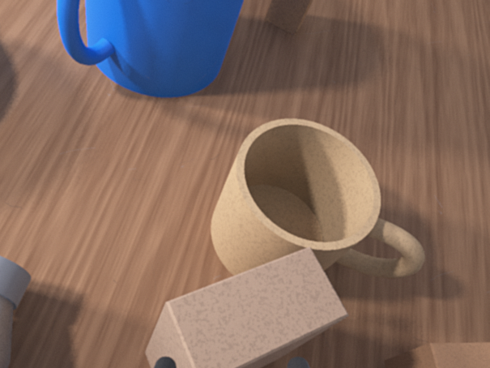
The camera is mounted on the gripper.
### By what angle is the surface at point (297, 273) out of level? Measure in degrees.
0 deg

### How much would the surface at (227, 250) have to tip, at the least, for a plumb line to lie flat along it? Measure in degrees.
2 deg

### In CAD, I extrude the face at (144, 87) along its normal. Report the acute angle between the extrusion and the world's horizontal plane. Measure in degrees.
1 deg

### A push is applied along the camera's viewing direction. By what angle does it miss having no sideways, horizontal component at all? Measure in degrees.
36 deg

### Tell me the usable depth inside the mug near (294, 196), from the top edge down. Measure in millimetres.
55 mm

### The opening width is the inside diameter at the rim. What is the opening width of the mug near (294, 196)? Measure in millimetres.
63 mm

